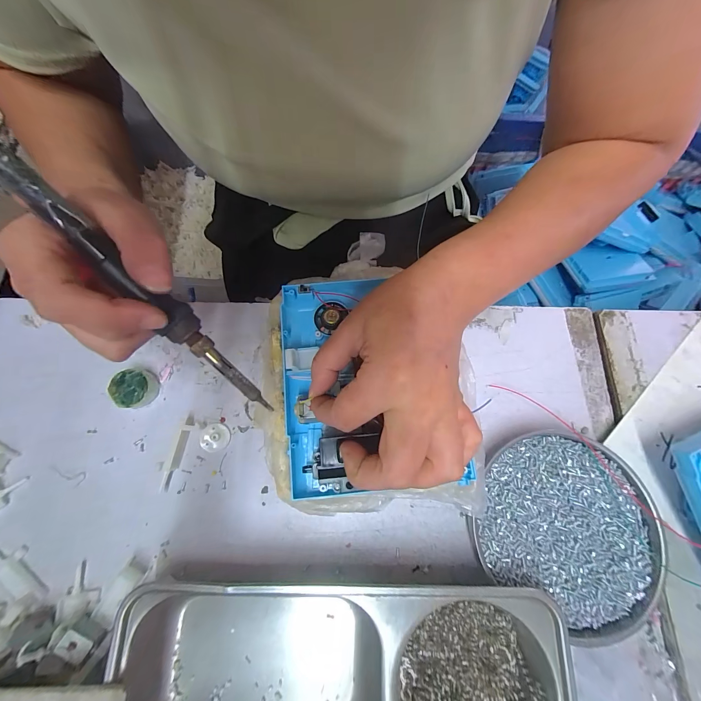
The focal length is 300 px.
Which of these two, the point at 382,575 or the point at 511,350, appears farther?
the point at 511,350

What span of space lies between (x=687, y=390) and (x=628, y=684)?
0.234 meters

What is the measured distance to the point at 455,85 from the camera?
17.8 centimetres

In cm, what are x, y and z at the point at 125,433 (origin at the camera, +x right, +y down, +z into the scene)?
(-19.3, 7.1, 25.4)

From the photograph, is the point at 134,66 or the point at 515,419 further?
the point at 515,419

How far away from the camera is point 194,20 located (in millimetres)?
159

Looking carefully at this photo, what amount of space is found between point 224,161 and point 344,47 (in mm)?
113

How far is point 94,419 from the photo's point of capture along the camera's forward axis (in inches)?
10.08

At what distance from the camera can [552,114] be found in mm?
237

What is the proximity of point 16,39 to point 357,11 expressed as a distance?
0.238 m

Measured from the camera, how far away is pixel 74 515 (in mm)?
236

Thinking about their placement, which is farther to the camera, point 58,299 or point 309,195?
point 309,195

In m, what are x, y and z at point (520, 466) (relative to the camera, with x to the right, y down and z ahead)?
(0.138, 0.094, 0.240)

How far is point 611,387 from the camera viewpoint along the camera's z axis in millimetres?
269

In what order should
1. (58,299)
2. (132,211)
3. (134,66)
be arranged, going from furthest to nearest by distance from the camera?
(134,66), (132,211), (58,299)

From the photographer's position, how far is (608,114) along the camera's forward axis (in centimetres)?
19.9

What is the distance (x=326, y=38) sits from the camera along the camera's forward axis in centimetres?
15.8

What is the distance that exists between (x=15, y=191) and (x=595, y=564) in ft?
1.367

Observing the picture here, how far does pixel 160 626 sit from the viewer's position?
8.16 inches

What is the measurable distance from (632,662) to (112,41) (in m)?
0.542

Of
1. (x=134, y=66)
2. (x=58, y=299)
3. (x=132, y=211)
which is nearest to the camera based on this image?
(x=58, y=299)

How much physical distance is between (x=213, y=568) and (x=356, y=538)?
0.362 ft

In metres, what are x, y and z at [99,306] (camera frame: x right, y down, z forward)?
(-0.114, -0.020, 0.135)
